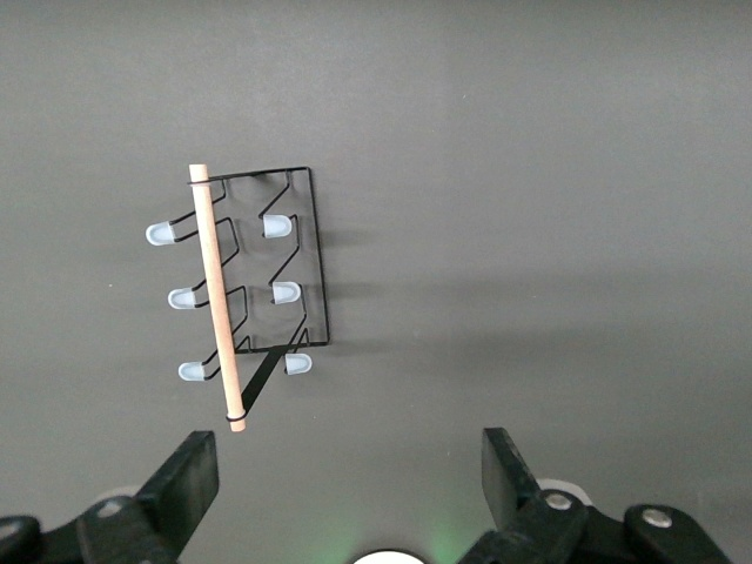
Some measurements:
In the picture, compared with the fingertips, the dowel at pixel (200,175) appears higher.
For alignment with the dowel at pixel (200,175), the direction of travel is left.
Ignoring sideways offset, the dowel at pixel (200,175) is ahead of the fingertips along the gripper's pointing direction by 222 mm.
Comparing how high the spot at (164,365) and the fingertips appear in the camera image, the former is higher.
